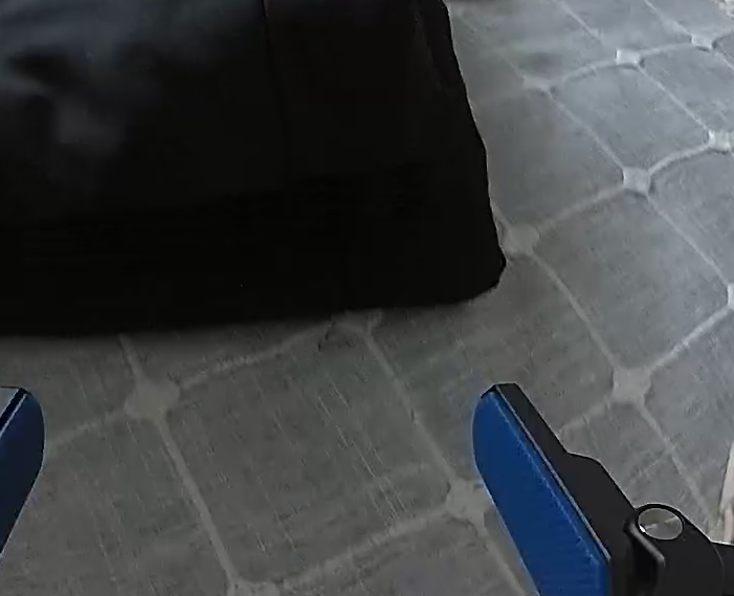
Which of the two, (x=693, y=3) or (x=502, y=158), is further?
(x=693, y=3)

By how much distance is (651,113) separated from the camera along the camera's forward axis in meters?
0.274

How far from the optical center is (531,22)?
0.994 feet

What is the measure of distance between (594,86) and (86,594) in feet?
0.933

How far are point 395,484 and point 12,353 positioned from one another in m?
0.124

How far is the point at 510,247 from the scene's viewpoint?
223 mm

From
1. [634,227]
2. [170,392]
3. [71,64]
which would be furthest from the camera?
[634,227]

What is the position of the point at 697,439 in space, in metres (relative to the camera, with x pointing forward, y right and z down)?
(0.189, 0.109, 0.048)

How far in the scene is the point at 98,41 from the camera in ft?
0.477

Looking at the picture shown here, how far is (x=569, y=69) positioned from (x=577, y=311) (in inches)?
5.33

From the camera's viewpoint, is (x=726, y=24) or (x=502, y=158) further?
(x=726, y=24)

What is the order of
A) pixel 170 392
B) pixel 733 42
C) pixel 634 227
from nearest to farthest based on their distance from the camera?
pixel 170 392, pixel 634 227, pixel 733 42

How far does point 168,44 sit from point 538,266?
0.141 meters

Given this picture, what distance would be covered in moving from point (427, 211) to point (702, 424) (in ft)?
0.385

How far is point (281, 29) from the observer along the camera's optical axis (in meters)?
0.148

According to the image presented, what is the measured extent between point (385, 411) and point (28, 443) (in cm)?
10.6

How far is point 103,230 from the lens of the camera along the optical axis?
0.603ft

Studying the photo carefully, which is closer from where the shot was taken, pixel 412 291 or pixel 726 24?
pixel 412 291

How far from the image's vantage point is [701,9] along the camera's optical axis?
341 mm

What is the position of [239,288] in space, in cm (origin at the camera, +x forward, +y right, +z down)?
(19.5, -3.9, -0.3)

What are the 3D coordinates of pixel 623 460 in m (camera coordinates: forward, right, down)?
(0.184, 0.080, 0.051)

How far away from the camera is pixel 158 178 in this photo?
6.29 inches

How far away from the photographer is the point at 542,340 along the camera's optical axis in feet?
0.667
